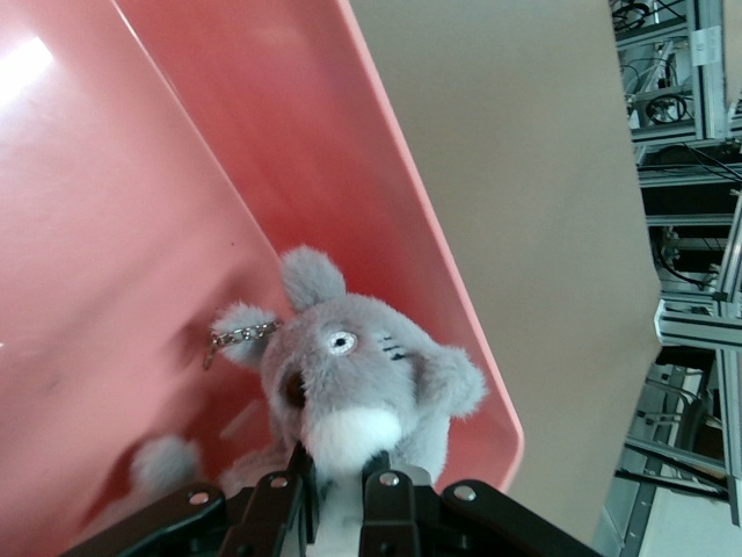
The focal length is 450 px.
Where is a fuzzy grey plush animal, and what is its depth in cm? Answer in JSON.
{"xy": [359, 385], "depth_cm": 13.5}
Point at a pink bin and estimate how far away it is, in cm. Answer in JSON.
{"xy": [191, 139], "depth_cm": 18.7}
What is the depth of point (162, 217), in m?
0.181
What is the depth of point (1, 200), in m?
0.145
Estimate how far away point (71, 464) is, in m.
0.166
